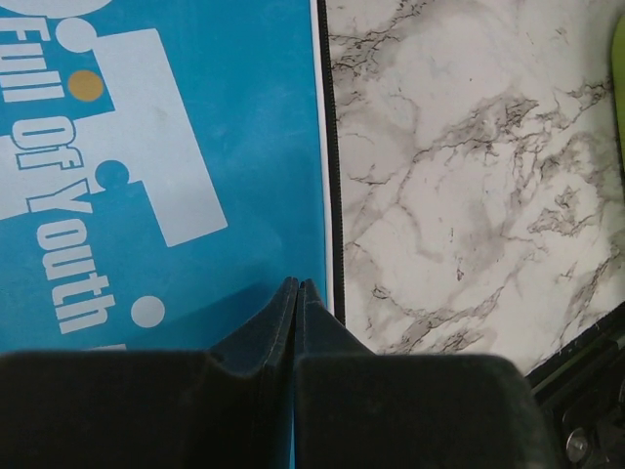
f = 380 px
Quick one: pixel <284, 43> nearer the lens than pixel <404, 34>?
Yes.
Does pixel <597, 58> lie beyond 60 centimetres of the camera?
No.
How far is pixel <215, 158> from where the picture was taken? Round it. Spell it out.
Fifteen centimetres.
